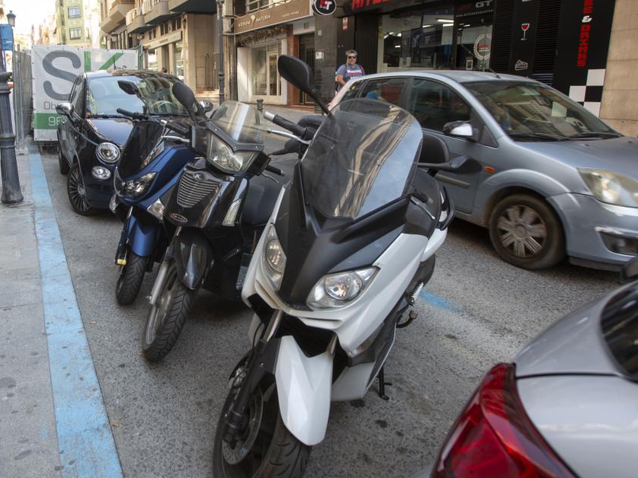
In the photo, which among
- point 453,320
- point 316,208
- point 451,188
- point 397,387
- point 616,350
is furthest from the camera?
point 451,188

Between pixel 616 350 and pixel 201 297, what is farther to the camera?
pixel 201 297

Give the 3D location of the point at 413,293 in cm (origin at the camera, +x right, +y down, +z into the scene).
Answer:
(49, 29, 296)

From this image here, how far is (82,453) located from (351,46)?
1823 cm

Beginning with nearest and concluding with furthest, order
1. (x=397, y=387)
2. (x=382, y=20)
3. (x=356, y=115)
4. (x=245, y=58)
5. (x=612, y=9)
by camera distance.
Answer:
(x=356, y=115) < (x=397, y=387) < (x=612, y=9) < (x=382, y=20) < (x=245, y=58)

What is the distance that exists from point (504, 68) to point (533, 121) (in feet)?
27.2

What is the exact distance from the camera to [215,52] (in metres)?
32.6

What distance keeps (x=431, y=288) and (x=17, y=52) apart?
39.7 feet

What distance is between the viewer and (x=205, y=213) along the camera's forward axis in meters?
3.14

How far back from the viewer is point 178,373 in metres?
3.23

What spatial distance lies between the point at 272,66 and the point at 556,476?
2677 cm

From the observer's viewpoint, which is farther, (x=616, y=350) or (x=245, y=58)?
(x=245, y=58)

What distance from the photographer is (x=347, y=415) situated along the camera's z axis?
114 inches

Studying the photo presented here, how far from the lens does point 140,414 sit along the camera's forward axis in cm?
281

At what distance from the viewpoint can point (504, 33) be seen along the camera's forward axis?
1293 centimetres

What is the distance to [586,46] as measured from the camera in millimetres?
11102

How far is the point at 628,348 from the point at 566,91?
1177cm

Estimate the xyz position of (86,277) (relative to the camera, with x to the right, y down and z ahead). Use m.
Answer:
(-1.99, 0.33, 4.67)

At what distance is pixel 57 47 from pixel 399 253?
37.5 ft

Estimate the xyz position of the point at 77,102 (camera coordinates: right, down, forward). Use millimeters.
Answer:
(-3351, -1897, 7554)

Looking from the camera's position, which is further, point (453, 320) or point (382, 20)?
point (382, 20)

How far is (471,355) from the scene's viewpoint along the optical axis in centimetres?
357

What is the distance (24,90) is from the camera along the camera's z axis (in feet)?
41.5
